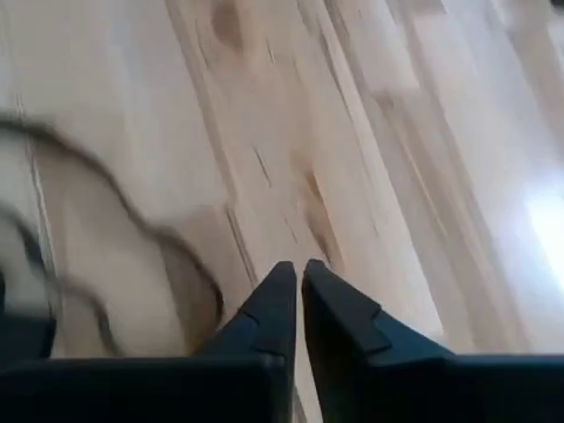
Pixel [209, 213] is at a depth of 19cm.
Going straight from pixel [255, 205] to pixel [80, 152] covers 9cm.
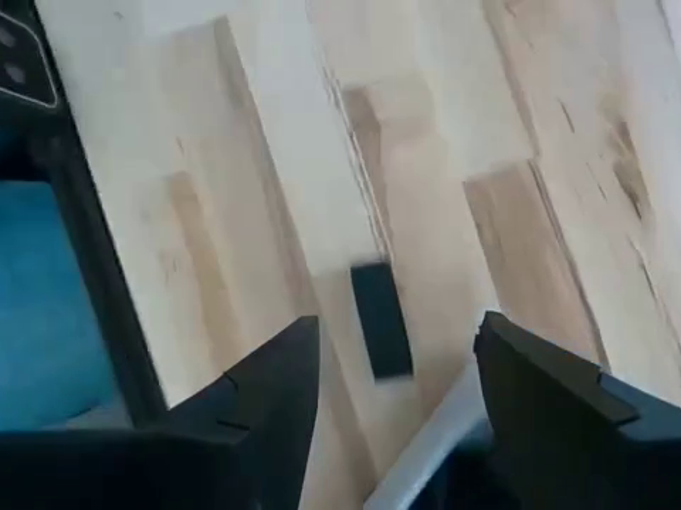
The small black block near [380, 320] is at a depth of 23cm.
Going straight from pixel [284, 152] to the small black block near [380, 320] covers 10cm.
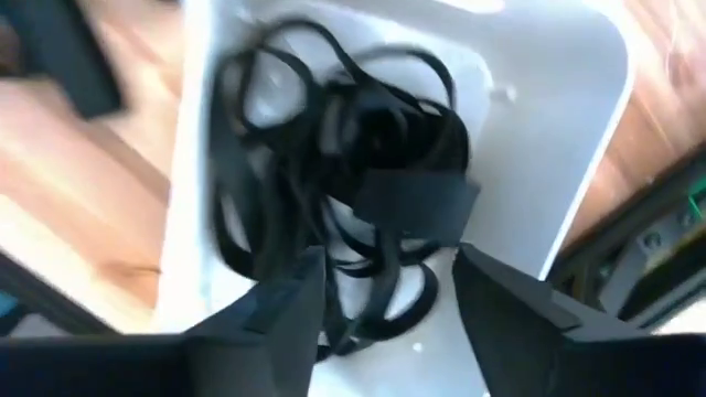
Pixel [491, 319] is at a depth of 8cm.
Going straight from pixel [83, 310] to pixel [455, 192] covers 22cm.
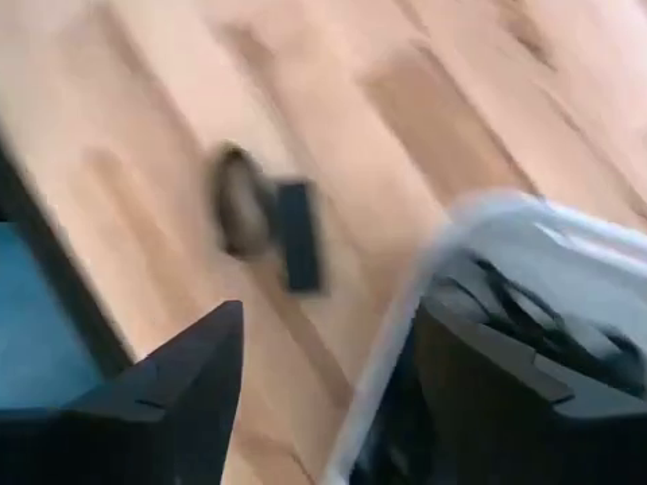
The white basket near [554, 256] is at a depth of 22cm.
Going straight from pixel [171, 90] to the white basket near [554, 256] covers 22cm.
